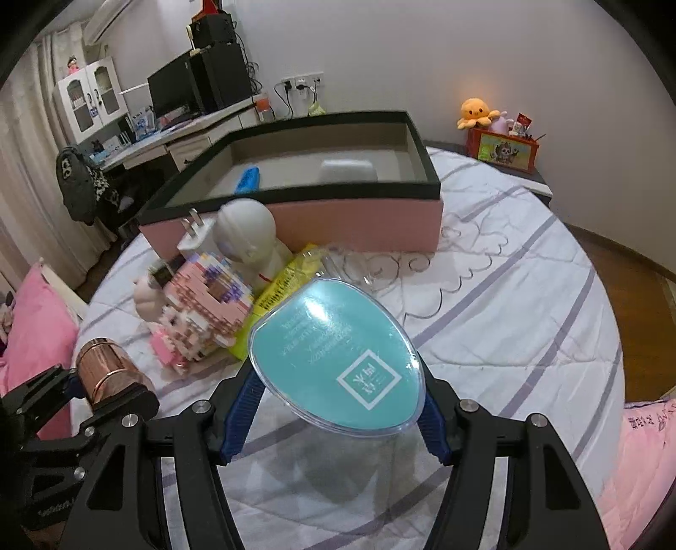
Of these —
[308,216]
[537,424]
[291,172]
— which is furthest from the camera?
[291,172]

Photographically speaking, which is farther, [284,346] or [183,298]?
[183,298]

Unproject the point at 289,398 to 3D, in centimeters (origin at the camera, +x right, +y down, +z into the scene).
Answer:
(-1.4, 3.5, 7.9)

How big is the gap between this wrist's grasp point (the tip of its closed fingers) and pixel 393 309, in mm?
56

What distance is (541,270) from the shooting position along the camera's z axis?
15.9cm

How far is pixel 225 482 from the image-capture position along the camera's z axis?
0.103m

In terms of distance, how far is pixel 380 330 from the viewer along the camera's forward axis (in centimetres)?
9.0

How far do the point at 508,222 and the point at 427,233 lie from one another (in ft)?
0.333

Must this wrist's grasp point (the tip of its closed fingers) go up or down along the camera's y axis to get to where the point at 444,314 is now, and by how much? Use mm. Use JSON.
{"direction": "up", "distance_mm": 21}

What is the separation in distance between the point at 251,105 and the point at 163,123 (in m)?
0.934

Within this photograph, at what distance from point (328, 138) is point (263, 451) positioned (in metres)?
0.375

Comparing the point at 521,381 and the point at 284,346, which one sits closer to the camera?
the point at 284,346

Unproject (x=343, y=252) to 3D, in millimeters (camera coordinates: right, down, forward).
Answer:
(8, -29, 197)

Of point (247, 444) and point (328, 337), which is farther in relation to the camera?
point (247, 444)

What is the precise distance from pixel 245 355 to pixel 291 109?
1.481 metres

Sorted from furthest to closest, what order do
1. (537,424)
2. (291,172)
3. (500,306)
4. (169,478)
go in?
1. (291,172)
2. (500,306)
3. (169,478)
4. (537,424)

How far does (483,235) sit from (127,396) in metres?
0.274

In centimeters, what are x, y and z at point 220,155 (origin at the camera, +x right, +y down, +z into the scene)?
(-16.9, -20.2, 32.9)

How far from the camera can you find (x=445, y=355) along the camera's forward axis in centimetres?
13.6

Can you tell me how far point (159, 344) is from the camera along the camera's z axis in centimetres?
14.3

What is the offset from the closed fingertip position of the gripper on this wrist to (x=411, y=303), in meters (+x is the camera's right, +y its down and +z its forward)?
(0.049, -0.028, 0.033)

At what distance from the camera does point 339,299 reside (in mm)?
100

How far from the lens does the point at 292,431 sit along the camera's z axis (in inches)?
4.77

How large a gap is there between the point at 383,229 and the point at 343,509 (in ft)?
0.576

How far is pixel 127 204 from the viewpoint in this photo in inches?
50.35

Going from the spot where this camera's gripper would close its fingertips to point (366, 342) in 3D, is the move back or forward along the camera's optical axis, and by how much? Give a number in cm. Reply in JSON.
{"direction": "back", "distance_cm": 4.1}

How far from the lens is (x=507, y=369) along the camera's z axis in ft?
0.396
